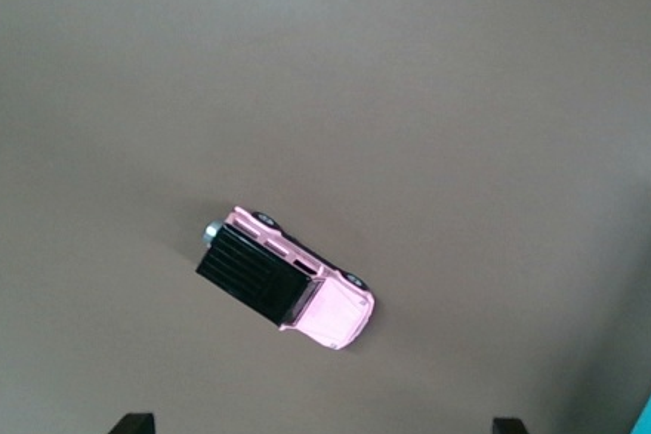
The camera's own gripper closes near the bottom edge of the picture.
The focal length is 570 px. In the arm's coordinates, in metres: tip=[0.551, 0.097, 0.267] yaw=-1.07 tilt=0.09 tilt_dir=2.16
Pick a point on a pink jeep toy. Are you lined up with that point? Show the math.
Pink jeep toy: pixel (252, 261)
Spot straight below the gripper: (379, 254)
Offset right in the picture ≈ -0.084 m
Offset up in the picture ≈ 0.005 m
Picture right, in the arm's axes = (cos(yaw), sin(yaw)) = (cos(-1.07), sin(-1.07)) = (0.480, -0.877)
Picture up, in the arm's axes = (-sin(yaw), cos(yaw)) = (0.877, 0.480)
Move = offset right * picture right + offset up * picture up = -0.084 * (0.480, -0.877) + 0.005 * (0.877, 0.480) = (-0.036, 0.076) m
New position = tip + move = (0.551, 0.097) + (-0.036, 0.076) = (0.515, 0.173) m
Length of the move = sqrt((-0.036)^2 + 0.076^2) = 0.084 m
Lined up (within 0.02 m)? 0.084 >= 0.02, so no
